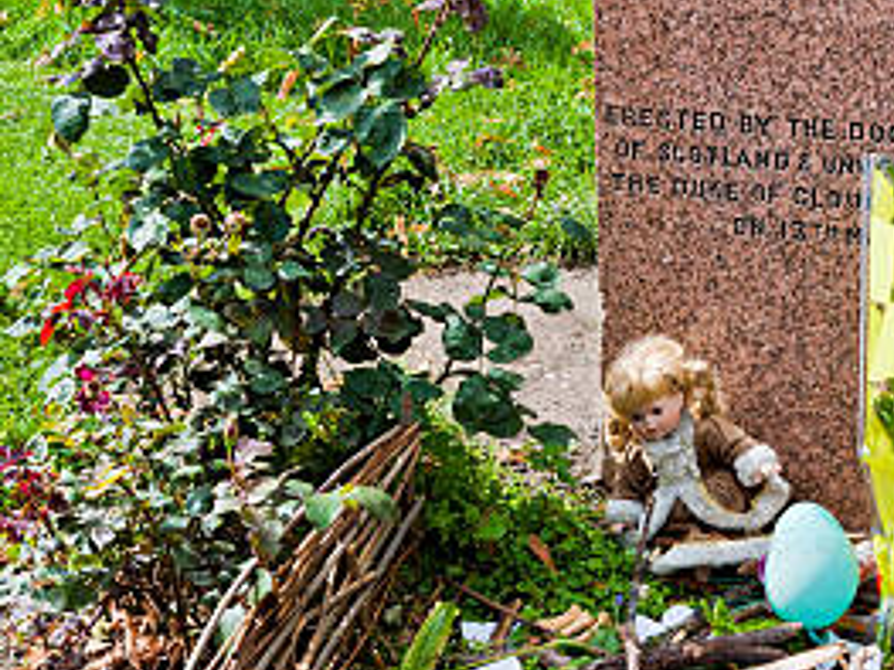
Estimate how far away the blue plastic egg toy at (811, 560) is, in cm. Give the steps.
Edges: (811, 502), (811, 634)
Actual size ≈ 20.9 cm
Apparent size = 634 − 502 = 132 px
Focal length ≈ 2440 px
Distance from the camera = focal length × actual size / apparent size = 2440 × 20.9 / 132 = 386.3 cm
